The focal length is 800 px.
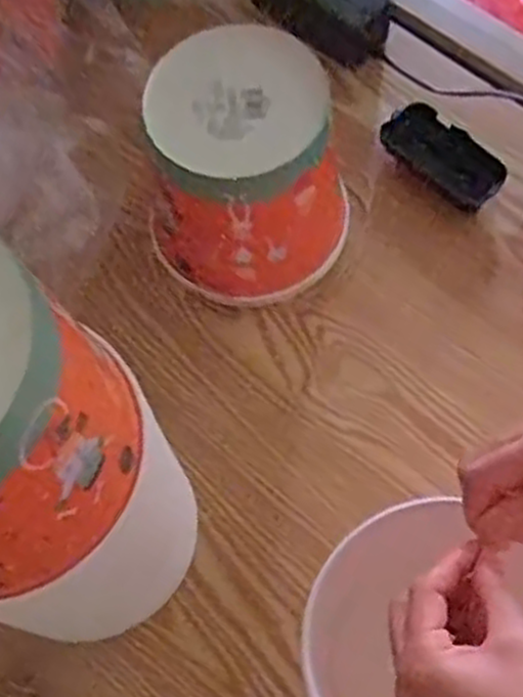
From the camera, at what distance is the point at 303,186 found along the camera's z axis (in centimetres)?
58.6

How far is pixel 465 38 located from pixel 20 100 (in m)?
0.400

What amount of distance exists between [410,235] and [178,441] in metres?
0.258

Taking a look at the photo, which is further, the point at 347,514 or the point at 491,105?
the point at 491,105

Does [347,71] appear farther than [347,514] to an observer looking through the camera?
Yes

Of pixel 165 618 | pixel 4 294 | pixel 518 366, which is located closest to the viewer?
pixel 4 294

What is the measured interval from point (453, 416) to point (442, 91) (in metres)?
0.287

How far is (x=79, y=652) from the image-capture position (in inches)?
21.34

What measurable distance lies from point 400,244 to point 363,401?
14.2 centimetres

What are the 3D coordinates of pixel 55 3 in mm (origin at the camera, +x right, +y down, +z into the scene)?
(-163, -271, 678)

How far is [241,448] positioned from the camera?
0.607 meters

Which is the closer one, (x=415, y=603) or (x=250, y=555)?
(x=415, y=603)

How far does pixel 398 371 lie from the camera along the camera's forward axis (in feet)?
2.069

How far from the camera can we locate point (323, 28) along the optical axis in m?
0.760

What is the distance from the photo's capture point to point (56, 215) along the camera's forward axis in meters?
0.665

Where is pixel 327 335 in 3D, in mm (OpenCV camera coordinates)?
(52, -10, 645)

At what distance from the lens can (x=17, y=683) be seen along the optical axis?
529mm

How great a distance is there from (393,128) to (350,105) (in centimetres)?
5.2

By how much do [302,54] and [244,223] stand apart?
0.398 feet

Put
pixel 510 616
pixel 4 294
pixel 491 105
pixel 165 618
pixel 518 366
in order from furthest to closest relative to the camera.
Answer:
pixel 491 105 > pixel 518 366 > pixel 165 618 > pixel 510 616 > pixel 4 294

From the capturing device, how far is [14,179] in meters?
0.653

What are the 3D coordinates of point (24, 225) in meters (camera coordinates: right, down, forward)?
(-0.187, -0.095, 0.652)

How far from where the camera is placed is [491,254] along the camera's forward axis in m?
0.667
